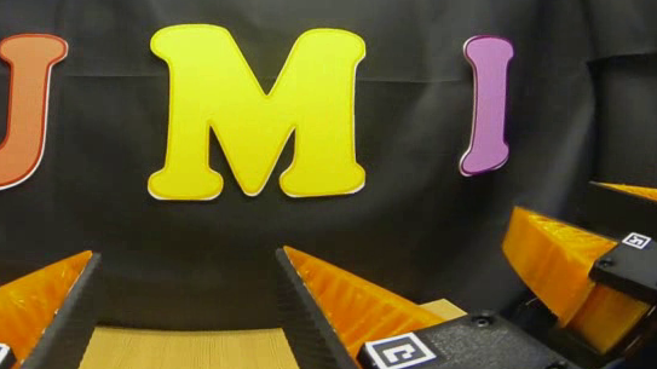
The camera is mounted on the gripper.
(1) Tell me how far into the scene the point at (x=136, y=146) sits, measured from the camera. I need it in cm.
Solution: I'd say 50.0 cm.
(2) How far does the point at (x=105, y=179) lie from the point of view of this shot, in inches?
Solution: That's 19.5 in.
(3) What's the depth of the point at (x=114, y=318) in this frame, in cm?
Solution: It's about 56.7 cm away.
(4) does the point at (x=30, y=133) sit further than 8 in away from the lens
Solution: Yes
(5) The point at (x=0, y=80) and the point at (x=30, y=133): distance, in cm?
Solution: Close to 11.4 cm.
